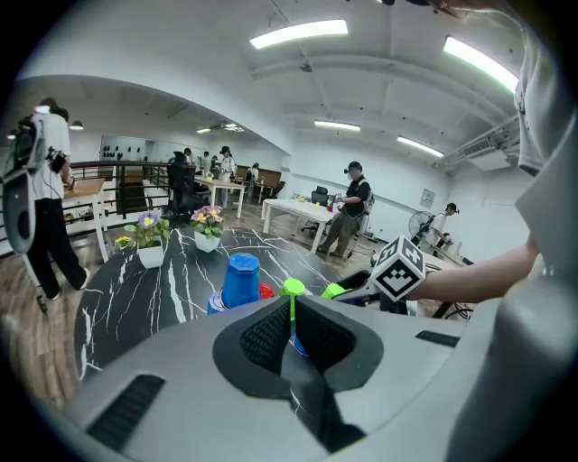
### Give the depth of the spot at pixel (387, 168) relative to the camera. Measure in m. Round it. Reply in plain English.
The spot at pixel (387, 168) lies at roughly 3.5 m from the camera.

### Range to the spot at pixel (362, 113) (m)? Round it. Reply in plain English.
The picture puts the spot at pixel (362, 113) at a depth of 2.6 m.

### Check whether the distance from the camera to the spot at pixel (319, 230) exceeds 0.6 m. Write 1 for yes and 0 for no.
1

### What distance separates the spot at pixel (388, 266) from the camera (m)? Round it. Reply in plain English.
The spot at pixel (388, 266) sits 0.2 m from the camera.

